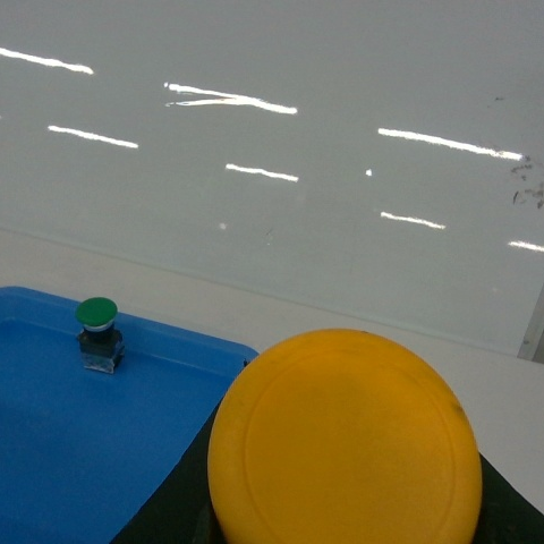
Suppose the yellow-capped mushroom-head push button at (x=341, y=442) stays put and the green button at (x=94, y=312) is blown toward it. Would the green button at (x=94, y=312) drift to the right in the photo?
yes
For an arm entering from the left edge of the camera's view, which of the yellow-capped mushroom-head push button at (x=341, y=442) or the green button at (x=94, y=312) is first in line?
the green button
